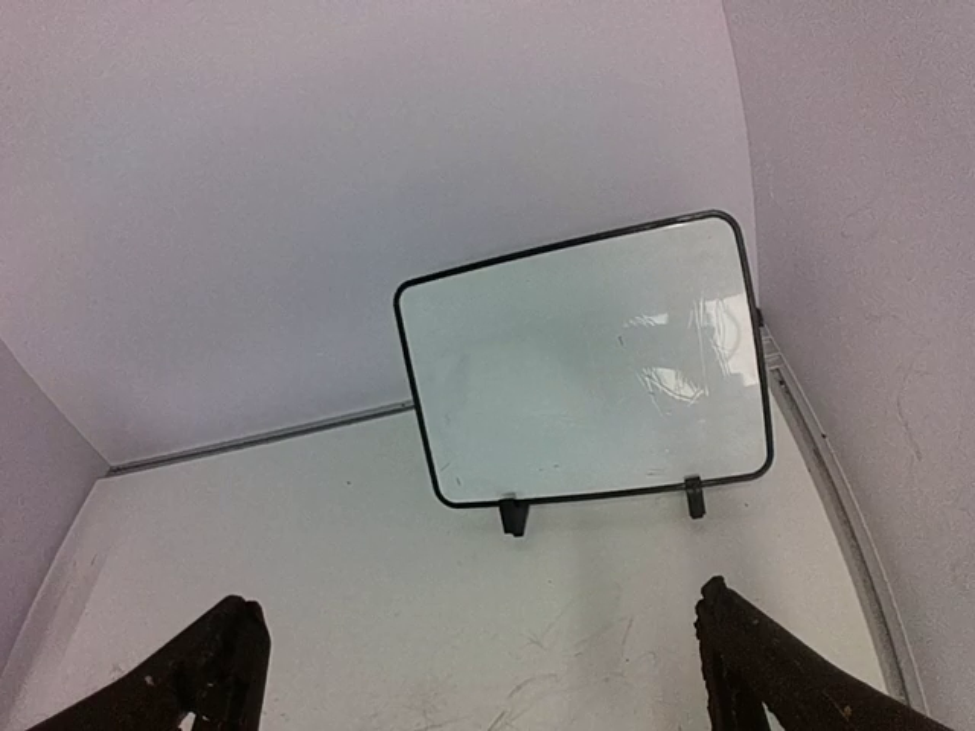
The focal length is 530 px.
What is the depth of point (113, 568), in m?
0.605
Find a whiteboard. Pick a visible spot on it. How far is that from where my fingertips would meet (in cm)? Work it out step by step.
Where the fingertips would meet: at (488, 629), depth ≈ 9.4 cm
Whiteboard: at (587, 366), depth ≈ 40.4 cm
Forward = object depth - fingertip depth = 40.4 - 9.4 = 31.0 cm
Right of the fingertips ≈ 8.4 cm
Down from the fingertips ≈ -5.2 cm
Total distance = √(forward² + right² + down²) = √(31.0² + 8.4² + (-5.2)²) = 32.5 cm
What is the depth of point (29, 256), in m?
0.571
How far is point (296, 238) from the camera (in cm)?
54.6
